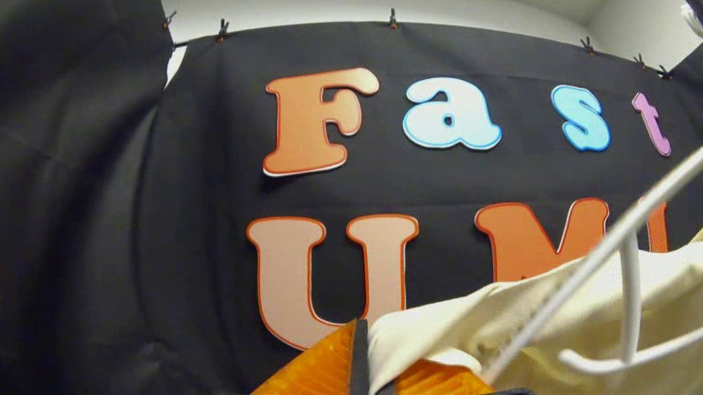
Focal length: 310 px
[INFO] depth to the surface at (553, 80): 66 centimetres
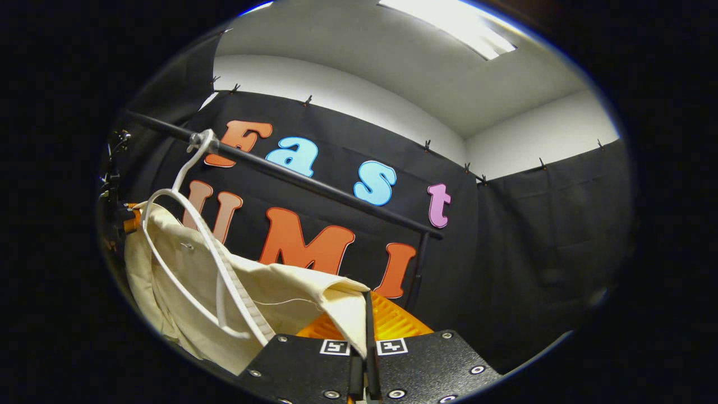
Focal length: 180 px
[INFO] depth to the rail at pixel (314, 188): 23 centimetres
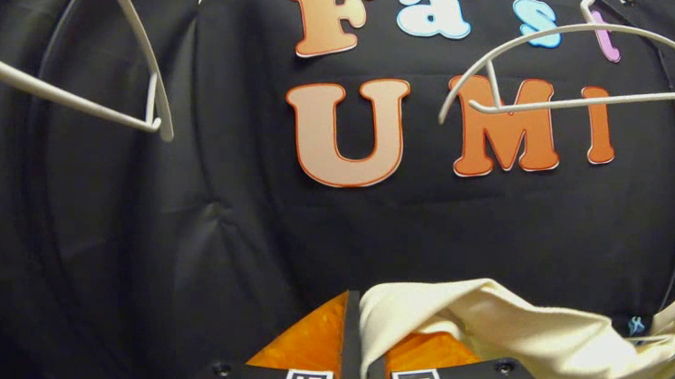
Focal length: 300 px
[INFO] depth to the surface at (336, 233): 81 centimetres
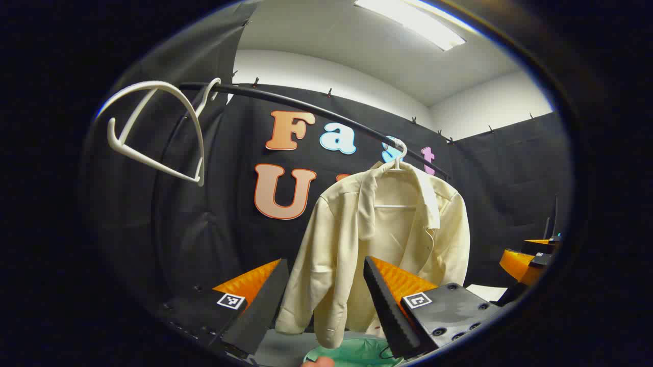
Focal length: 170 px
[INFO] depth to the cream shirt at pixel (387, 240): 33 centimetres
